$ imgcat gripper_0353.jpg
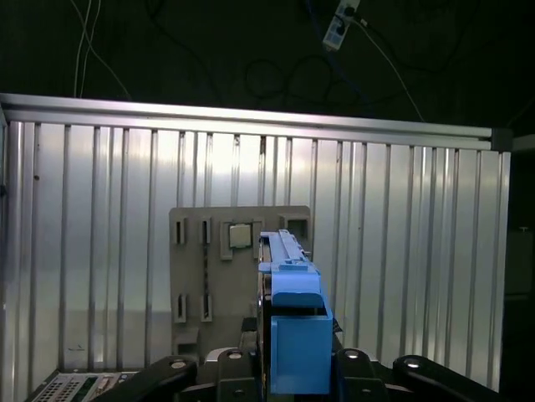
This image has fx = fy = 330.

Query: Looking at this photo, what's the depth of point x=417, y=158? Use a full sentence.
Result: From the viewpoint of this photo, point x=417, y=158 is 531 millimeters away.
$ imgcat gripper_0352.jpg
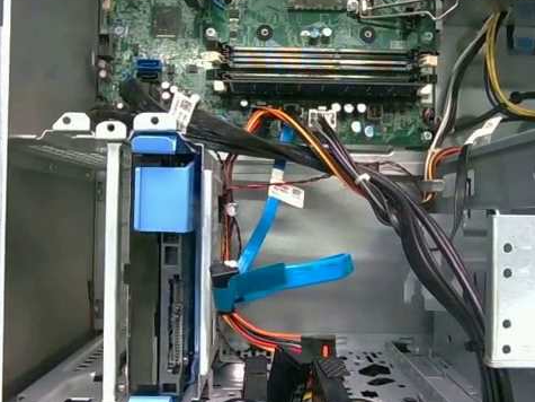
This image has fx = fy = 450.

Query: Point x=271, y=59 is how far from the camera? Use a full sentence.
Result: From the viewpoint of this photo, point x=271, y=59 is 317 millimeters away.
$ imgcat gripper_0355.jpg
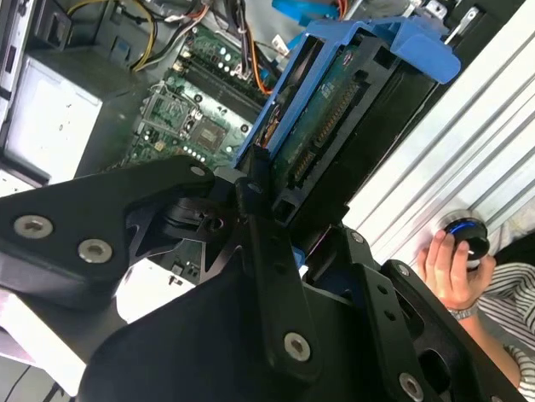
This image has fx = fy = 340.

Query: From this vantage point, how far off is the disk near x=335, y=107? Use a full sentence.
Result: Relative to the camera, the disk near x=335, y=107 sits at a depth of 114 millimeters.
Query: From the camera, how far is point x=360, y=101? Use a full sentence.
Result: Point x=360, y=101 lies at roughly 108 millimeters from the camera.
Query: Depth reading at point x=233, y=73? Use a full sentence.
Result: In camera coordinates, point x=233, y=73 has a depth of 432 millimeters.
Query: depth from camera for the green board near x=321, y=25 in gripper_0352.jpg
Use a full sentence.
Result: The green board near x=321, y=25 in gripper_0352.jpg lies at roughly 325 millimeters from the camera.
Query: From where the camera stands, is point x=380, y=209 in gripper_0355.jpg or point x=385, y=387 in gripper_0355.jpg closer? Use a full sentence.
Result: Of point x=380, y=209 in gripper_0355.jpg and point x=385, y=387 in gripper_0355.jpg, the one in front from the camera's view is point x=385, y=387 in gripper_0355.jpg.
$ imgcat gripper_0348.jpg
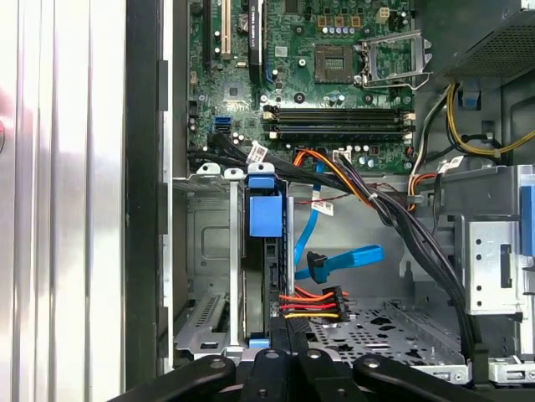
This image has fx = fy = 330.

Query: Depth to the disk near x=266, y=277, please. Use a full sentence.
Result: The camera is separated from the disk near x=266, y=277 by 221 millimeters.
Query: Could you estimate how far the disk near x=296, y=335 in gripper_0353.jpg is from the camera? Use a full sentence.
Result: The camera sees the disk near x=296, y=335 in gripper_0353.jpg at a depth of 112 millimeters.
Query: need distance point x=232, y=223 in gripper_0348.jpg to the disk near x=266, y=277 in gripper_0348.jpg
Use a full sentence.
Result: Point x=232, y=223 in gripper_0348.jpg and the disk near x=266, y=277 in gripper_0348.jpg are 43 millimeters apart.
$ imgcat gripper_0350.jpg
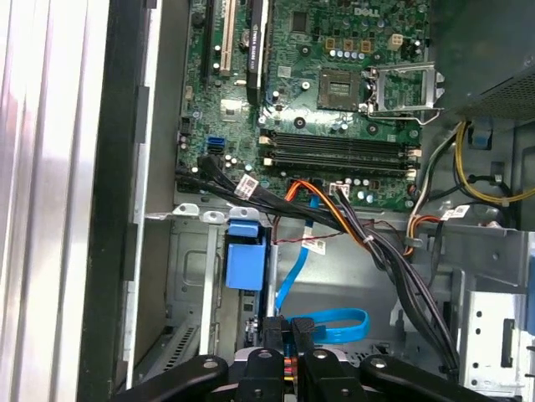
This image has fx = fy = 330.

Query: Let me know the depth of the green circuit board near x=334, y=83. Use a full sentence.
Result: In this image, the depth of the green circuit board near x=334, y=83 is roughly 339 millimeters.
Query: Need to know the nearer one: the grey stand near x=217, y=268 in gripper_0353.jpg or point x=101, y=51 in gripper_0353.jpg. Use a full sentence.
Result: In the depth comparison of the grey stand near x=217, y=268 in gripper_0353.jpg and point x=101, y=51 in gripper_0353.jpg, the closer one is the grey stand near x=217, y=268 in gripper_0353.jpg.
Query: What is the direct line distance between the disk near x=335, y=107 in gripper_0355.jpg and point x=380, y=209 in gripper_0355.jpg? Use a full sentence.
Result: distance from the disk near x=335, y=107 in gripper_0355.jpg to point x=380, y=209 in gripper_0355.jpg is roughly 453 millimeters
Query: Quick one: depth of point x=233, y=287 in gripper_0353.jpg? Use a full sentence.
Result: Seen from the camera, point x=233, y=287 in gripper_0353.jpg lies at a depth of 490 millimeters.
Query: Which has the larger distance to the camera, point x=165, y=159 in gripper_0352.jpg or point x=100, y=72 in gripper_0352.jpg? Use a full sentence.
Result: Given point x=165, y=159 in gripper_0352.jpg and point x=100, y=72 in gripper_0352.jpg, the farther one from the lens is point x=100, y=72 in gripper_0352.jpg.
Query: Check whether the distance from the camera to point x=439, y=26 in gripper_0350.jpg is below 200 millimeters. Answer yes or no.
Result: No.
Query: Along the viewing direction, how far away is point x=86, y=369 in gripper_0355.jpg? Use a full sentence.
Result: The range from the camera to point x=86, y=369 in gripper_0355.jpg is 53 millimeters.
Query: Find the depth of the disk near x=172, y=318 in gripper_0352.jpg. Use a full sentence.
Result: Seen from the camera, the disk near x=172, y=318 in gripper_0352.jpg lies at a depth of 187 millimeters.
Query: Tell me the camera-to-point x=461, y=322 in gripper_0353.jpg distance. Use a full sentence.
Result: Point x=461, y=322 in gripper_0353.jpg has a depth from the camera of 545 millimeters.
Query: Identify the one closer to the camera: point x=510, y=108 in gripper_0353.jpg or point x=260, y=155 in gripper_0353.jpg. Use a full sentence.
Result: Point x=510, y=108 in gripper_0353.jpg and point x=260, y=155 in gripper_0353.jpg differ in depth, and the closer of them is point x=260, y=155 in gripper_0353.jpg.
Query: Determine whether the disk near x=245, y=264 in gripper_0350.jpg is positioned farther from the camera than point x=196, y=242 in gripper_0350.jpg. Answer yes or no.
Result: No.
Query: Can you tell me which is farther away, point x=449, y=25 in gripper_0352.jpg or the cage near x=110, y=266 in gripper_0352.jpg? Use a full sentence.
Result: Of point x=449, y=25 in gripper_0352.jpg and the cage near x=110, y=266 in gripper_0352.jpg, the one farther from the camera is point x=449, y=25 in gripper_0352.jpg.
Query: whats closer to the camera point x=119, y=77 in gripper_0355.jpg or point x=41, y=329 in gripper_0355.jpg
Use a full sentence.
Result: Checking point x=119, y=77 in gripper_0355.jpg against point x=41, y=329 in gripper_0355.jpg, the one with less depth is point x=41, y=329 in gripper_0355.jpg.
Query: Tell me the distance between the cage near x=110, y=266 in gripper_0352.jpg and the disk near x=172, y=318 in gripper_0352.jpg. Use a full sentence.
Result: Going straight from the cage near x=110, y=266 in gripper_0352.jpg to the disk near x=172, y=318 in gripper_0352.jpg covers 34 millimeters.
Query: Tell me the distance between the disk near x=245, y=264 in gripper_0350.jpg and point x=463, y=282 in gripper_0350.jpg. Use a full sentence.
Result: A straight line from the disk near x=245, y=264 in gripper_0350.jpg to point x=463, y=282 in gripper_0350.jpg would be 171 millimeters long.
